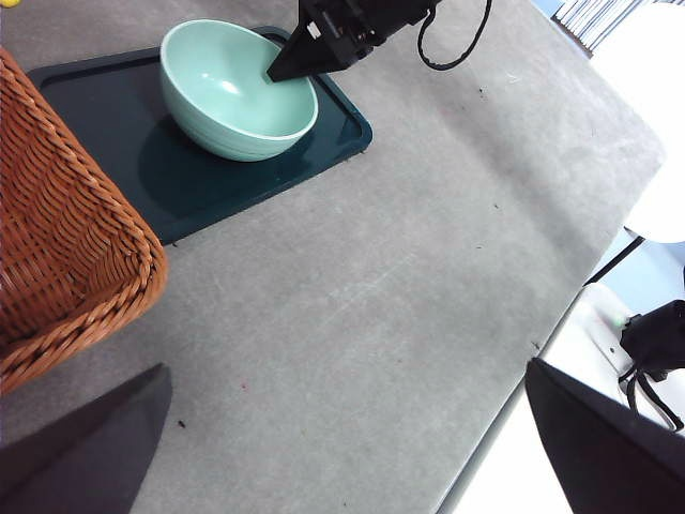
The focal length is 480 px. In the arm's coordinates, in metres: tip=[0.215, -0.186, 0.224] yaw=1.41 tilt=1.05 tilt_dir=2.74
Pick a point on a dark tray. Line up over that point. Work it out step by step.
Dark tray: at (182, 187)
Where the gripper would land: (215, 511)
Gap right in the image ~ -0.061 m
Gap up in the image ~ 0.210 m
Image right, in the arm's axes = (cos(yaw), sin(yaw)) = (cos(1.41), sin(1.41)) = (0.160, 0.987)
Image up, in the arm's axes = (-sin(yaw), cos(yaw)) = (-0.987, 0.160)
Move = gap right * image right + gap up * image up = -0.061 * (0.160, 0.987) + 0.210 * (-0.987, 0.160) = (-0.217, -0.027) m
Target = tip + move = (0.215, -0.186) + (-0.217, -0.027) = (-0.002, -0.213) m
Length of the move = sqrt((-0.217)**2 + (-0.027)**2) = 0.219 m
Lined up before the move (within 0.02 m)? 0.219 >= 0.02, so no
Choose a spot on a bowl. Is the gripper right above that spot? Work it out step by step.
Bowl: at (241, 115)
Where the gripper would land: (215, 511)
Gap right in the image ~ -0.031 m (measured in the arm's xy plane; from this camera angle, the point appears right of the landing spot)
Gap up in the image ~ 0.302 m
Image right, in the arm's axes = (cos(yaw), sin(yaw)) = (cos(1.41), sin(1.41)) = (0.160, 0.987)
Image up, in the arm's axes = (-sin(yaw), cos(yaw)) = (-0.987, 0.160)
Move = gap right * image right + gap up * image up = -0.031 * (0.160, 0.987) + 0.302 * (-0.987, 0.160) = (-0.303, 0.018) m
Target = tip + move = (0.215, -0.186) + (-0.303, 0.018) = (-0.088, -0.168) m
Length of the move = sqrt((-0.303)**2 + 0.018**2) = 0.304 m
Lined up (within 0.02 m)? 0.304 >= 0.02, so no
